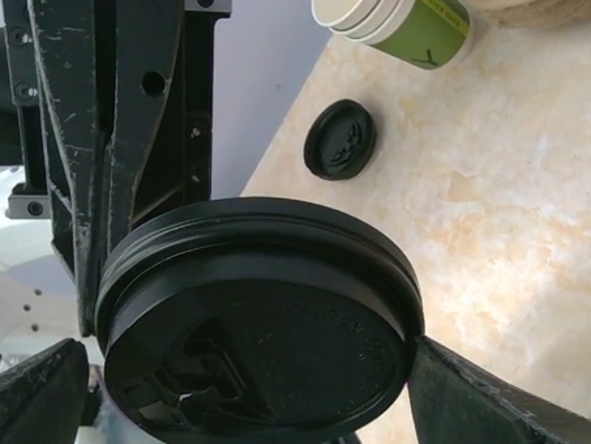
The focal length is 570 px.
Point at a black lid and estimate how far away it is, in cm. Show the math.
Position in the image: (339, 146)
Edge pixels: (316, 176), (365, 110)
Apparent span = √((365 − 316)² + (176 − 110)²) = 82 px
Actual span ≈ 9.3 cm
Distance from the camera = focal length × actual span / apparent span = 570 × 9.3 / 82 = 64.6 cm
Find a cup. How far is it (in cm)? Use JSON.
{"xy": [412, 16], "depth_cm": 48.6}
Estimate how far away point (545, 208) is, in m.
0.445
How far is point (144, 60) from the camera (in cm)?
18.2
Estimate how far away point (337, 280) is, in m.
0.125
